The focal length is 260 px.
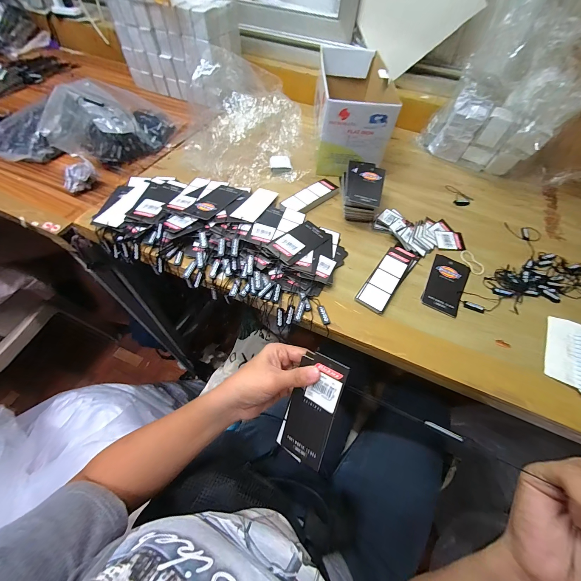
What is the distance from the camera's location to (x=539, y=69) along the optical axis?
1.375ft

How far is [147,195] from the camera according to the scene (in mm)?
440

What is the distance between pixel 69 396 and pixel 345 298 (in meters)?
0.764

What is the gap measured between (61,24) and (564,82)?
135.8 centimetres

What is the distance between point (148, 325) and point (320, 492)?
59.3cm

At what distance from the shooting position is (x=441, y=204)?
0.503 meters

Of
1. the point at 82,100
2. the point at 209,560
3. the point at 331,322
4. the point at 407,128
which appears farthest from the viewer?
the point at 407,128

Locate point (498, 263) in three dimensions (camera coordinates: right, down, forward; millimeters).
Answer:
(338, -45, 425)

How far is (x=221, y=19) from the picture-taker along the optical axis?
1.884 ft

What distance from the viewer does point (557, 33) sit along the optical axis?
390 millimetres

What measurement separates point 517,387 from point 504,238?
0.274m

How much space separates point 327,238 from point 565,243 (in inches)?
16.81

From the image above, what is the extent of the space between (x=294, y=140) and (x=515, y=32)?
38.1 centimetres

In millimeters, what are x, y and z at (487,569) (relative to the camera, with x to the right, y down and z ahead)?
(141, 200, 187)

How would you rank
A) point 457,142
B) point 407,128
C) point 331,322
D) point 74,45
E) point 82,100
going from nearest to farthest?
point 331,322, point 82,100, point 457,142, point 407,128, point 74,45

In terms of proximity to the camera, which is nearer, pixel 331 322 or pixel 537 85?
pixel 331 322

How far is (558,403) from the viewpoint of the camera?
1.004 feet

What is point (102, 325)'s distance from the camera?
113.0 cm

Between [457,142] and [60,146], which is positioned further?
[457,142]

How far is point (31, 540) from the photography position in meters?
0.181

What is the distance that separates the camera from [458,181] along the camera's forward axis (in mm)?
549

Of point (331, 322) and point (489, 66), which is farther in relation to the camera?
point (489, 66)

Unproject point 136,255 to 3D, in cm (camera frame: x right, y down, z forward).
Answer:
(-23.5, -5.3, 39.9)
